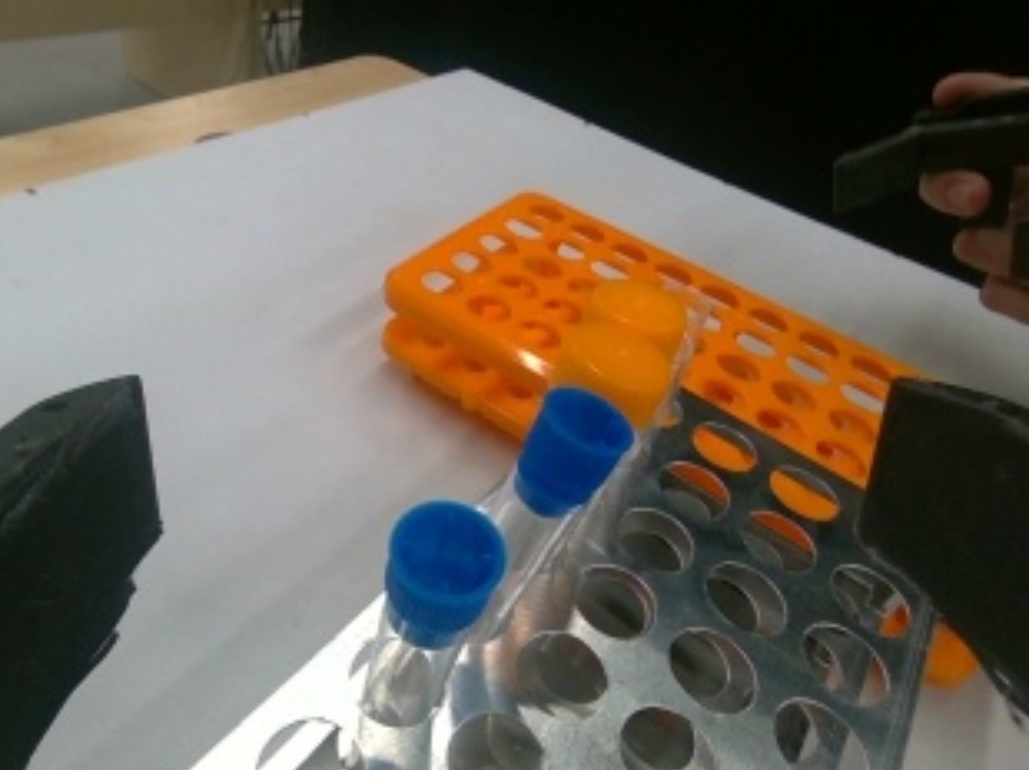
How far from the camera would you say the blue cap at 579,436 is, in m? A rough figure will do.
0.12 m.
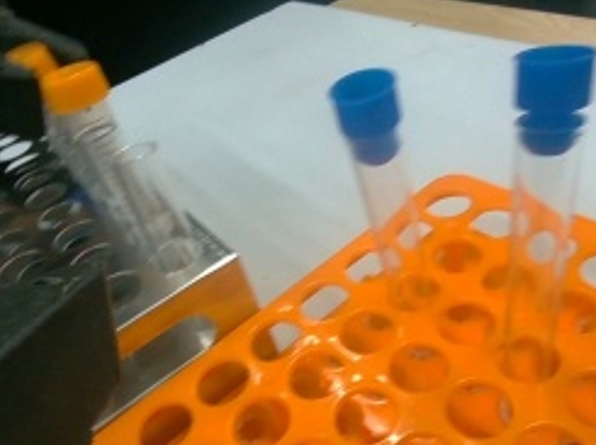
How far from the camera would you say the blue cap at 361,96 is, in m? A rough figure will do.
0.12 m.
